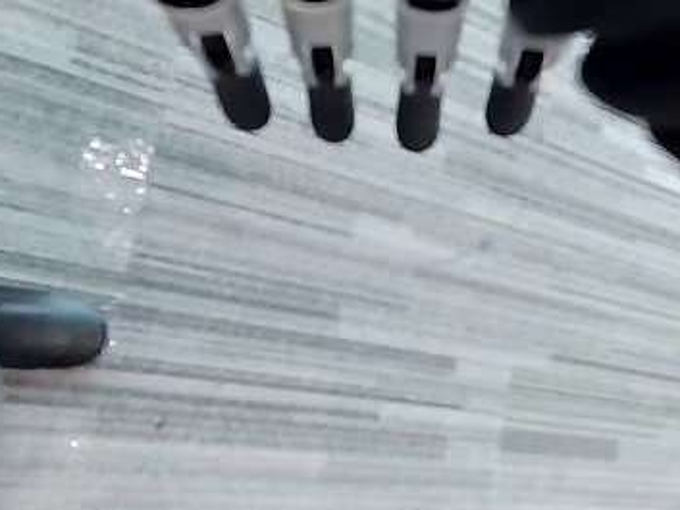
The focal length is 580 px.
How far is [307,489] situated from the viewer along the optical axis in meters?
0.646

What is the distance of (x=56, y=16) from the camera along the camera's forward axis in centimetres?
58.4

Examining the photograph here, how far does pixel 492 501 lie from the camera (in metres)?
0.737

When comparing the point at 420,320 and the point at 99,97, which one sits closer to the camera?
the point at 99,97

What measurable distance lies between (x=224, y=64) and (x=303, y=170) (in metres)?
0.473

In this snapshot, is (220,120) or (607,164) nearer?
(220,120)

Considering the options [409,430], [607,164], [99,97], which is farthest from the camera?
[607,164]

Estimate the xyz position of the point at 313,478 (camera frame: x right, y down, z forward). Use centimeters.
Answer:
(-2.8, 24.8, 65.0)

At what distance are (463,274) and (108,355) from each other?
41.4cm

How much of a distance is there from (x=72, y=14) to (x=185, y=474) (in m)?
0.457

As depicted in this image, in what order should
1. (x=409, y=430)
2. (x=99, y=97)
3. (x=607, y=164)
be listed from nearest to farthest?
(x=99, y=97) → (x=409, y=430) → (x=607, y=164)

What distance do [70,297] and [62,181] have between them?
0.353ft

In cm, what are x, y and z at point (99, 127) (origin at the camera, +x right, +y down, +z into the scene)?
(-22.7, -12.1, 59.2)

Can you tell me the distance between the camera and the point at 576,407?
2.619ft

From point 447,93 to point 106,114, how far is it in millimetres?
397

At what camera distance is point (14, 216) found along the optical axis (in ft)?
1.848

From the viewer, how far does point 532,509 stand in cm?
76.1

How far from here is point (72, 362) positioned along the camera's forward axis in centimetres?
55.9

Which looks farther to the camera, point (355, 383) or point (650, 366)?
point (650, 366)

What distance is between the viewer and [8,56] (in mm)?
568

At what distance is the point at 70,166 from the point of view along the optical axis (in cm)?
58.2

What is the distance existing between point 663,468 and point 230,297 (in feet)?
2.365

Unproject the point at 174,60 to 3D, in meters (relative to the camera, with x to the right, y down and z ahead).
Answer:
(-0.165, -0.197, 0.620)
